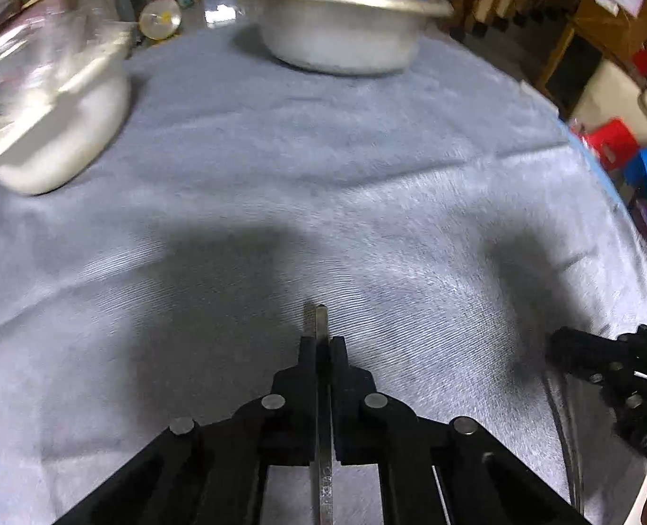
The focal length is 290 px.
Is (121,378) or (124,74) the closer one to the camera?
(121,378)

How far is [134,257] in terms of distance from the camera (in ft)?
0.492

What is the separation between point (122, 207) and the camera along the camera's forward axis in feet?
0.539

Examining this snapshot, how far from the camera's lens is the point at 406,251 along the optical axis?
0.548 feet

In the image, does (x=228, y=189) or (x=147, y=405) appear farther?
(x=228, y=189)

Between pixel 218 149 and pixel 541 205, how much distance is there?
274mm

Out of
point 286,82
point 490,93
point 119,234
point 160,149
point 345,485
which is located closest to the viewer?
point 345,485

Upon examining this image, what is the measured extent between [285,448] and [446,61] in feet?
1.503

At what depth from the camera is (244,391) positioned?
0.126 m

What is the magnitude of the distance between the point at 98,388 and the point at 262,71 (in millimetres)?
303

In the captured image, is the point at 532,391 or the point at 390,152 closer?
the point at 532,391

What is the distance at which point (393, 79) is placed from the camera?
25.8cm

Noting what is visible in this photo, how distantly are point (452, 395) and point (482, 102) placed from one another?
12.40 inches

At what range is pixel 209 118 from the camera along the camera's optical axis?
0.208m

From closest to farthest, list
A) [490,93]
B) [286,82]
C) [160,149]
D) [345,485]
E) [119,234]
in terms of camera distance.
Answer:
[345,485]
[119,234]
[160,149]
[286,82]
[490,93]

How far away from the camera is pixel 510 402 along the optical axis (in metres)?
0.132

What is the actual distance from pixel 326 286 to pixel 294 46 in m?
0.238

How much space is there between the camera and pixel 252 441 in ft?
0.196

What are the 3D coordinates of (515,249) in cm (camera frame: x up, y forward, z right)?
(1.1, 17.8, 14.0)

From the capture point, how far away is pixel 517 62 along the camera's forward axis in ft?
5.096

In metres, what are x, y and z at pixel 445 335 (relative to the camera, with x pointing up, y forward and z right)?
(-0.040, 0.147, 0.068)

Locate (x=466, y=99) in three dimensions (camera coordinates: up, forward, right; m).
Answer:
(0.186, 0.263, 0.163)

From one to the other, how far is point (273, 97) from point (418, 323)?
0.710ft
